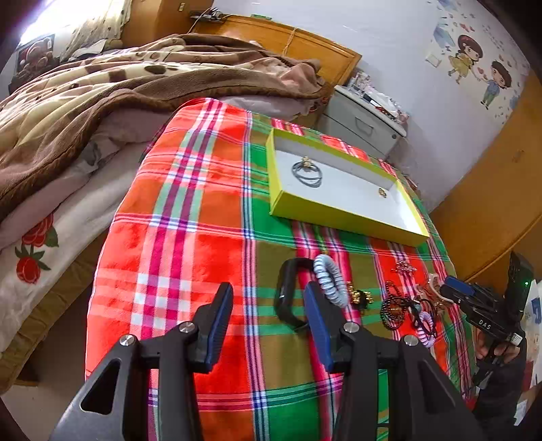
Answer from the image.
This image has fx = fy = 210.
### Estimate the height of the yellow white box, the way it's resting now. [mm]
32 millimetres.

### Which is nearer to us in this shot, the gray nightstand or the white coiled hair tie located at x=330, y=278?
The white coiled hair tie.

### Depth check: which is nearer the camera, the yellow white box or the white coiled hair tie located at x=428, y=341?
The white coiled hair tie.

